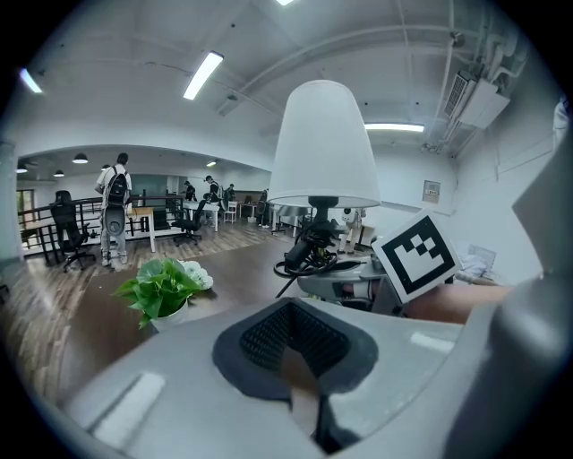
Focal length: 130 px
Pixel 188,276 has a depth from the camera of 0.222 m.
The estimated depth of pixel 386,165 from the camera is 2.887 m.
distance from pixel 371,274 to pixel 360,322 is roughly 0.083 m
The depth of pixel 284,238 exceeds that of pixel 254,240 by 0.522 m.
For pixel 371,274 versus pixel 306,328, the deeper object is pixel 371,274.
The estimated depth of pixel 360,322 from the camera is 0.063 m.
